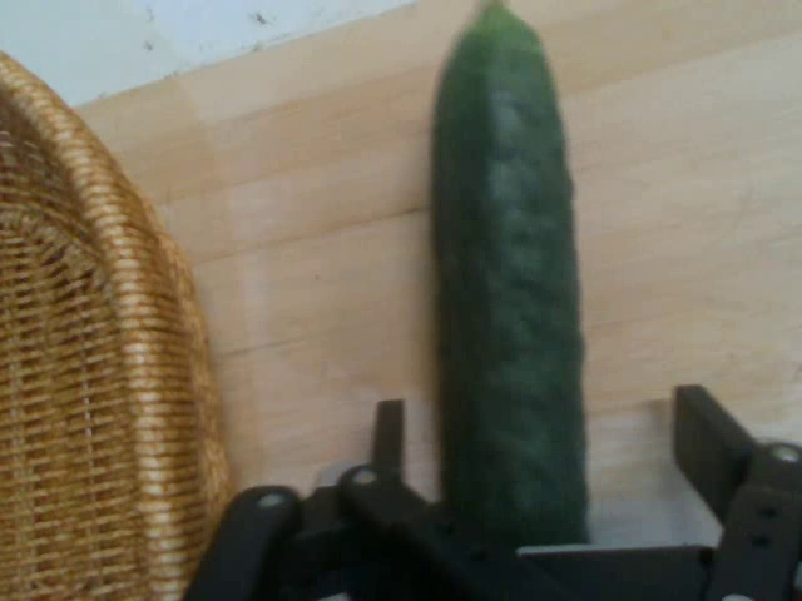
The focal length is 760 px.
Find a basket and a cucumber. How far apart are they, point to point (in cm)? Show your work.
Basket: at (115, 475), depth ≈ 23.4 cm
Cucumber: at (510, 351), depth ≈ 18.4 cm
Offset across the image ≈ 12.1 cm
Depth offset = 23.4 - 18.4 = 5.0 cm
Total distance = √(offset across the image² + depth offset²) = √(12.1² + 5.0²) = 13.1 cm
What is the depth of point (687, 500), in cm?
20.5
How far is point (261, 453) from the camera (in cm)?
23.4
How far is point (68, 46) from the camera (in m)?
0.310
